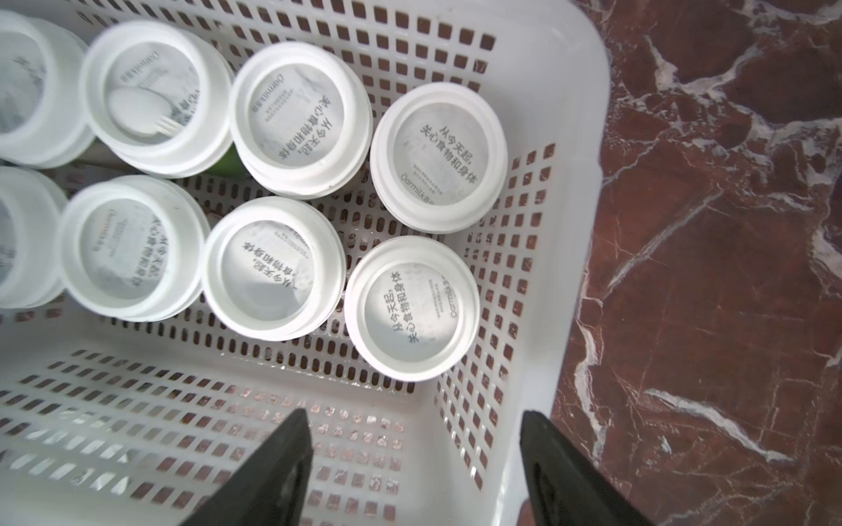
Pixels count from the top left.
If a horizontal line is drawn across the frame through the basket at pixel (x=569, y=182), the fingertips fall below it.
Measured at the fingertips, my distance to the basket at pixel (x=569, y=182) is 4 inches.
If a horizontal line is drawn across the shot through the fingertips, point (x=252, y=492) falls below it.
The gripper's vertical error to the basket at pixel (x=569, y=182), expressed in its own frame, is 2 inches up.
